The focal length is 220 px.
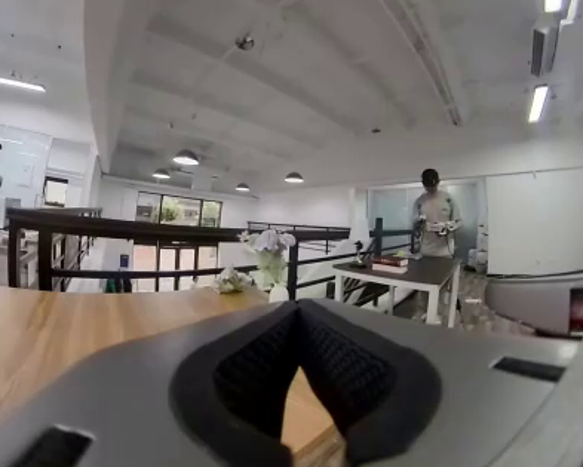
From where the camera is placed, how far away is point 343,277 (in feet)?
5.563

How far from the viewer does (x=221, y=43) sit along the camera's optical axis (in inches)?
96.08

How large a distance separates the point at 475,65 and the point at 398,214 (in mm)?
4281

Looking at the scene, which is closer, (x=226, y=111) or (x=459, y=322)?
(x=459, y=322)

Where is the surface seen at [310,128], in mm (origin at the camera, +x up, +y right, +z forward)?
(2699, 514, 5319)

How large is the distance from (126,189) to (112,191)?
40.5 centimetres

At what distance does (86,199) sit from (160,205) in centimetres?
201.1

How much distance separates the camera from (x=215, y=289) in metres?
0.900

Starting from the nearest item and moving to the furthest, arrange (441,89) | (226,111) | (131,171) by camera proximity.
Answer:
(441,89) → (226,111) → (131,171)

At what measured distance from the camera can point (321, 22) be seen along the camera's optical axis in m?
2.028

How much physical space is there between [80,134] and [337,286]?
5228mm

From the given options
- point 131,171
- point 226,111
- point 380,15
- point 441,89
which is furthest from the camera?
point 131,171

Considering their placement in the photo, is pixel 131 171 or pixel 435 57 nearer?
pixel 435 57

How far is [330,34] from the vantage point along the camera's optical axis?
2.230 meters

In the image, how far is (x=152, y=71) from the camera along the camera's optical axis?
2830 millimetres

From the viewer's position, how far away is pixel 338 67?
284.4 centimetres

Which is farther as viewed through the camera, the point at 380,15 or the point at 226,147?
the point at 226,147

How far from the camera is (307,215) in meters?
6.729

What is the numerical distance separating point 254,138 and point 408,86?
410.3cm

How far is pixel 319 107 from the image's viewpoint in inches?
168.19

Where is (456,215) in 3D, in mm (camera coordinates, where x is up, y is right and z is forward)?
(133, 1781, 2125)

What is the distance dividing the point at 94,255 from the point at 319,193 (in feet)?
18.872

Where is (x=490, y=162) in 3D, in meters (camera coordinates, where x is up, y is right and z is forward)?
(1.360, 4.360, 3.780)
